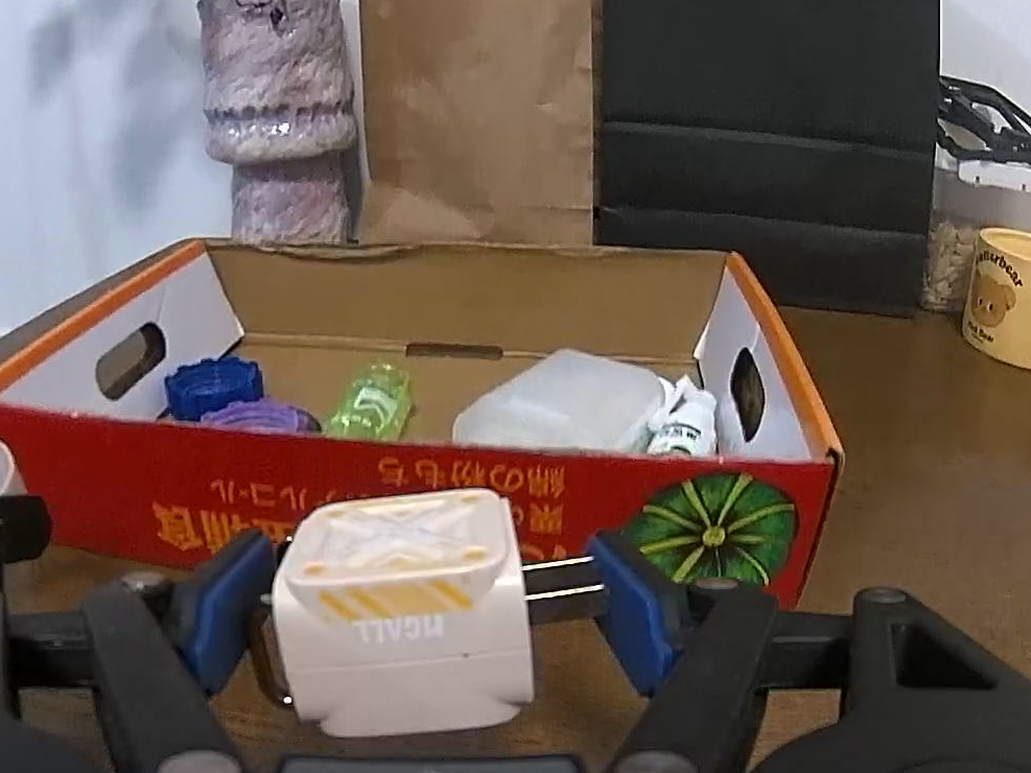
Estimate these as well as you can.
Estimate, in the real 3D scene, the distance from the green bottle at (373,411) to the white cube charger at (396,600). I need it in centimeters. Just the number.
24.0
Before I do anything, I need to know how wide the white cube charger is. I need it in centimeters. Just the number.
3.9
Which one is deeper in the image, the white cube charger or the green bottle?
green bottle
